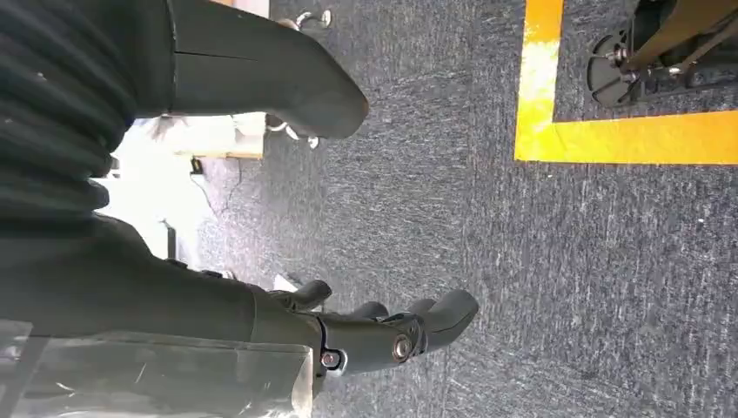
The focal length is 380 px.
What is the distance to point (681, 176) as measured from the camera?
0.43m

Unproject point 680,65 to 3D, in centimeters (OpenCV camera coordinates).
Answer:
(31.8, -15.0, 38.2)

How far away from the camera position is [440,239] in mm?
718

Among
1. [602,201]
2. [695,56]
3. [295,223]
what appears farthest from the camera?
[295,223]

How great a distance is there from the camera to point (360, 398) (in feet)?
3.10

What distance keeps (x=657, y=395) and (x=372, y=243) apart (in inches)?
22.01

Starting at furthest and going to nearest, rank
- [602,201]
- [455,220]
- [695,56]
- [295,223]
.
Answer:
[295,223]
[455,220]
[602,201]
[695,56]

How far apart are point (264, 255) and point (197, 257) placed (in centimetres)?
79.7

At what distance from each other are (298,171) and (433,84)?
0.52m

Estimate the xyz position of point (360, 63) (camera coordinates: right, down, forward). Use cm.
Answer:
(-2.0, -33.6, 85.1)

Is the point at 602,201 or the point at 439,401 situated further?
the point at 439,401

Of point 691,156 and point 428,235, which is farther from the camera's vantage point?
point 428,235

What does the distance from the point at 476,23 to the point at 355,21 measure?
1.087 ft

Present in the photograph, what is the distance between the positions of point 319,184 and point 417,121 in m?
0.37

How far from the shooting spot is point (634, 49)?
378 mm

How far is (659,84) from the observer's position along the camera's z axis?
0.44m

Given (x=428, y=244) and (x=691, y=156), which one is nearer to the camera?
(x=691, y=156)

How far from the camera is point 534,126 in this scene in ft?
1.85

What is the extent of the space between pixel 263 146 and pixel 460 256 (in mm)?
832

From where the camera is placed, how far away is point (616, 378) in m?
0.50

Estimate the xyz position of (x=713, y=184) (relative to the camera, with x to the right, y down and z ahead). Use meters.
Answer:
(0.382, -0.031, 0.414)

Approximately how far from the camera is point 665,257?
1.478ft

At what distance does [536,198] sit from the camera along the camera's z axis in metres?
0.57
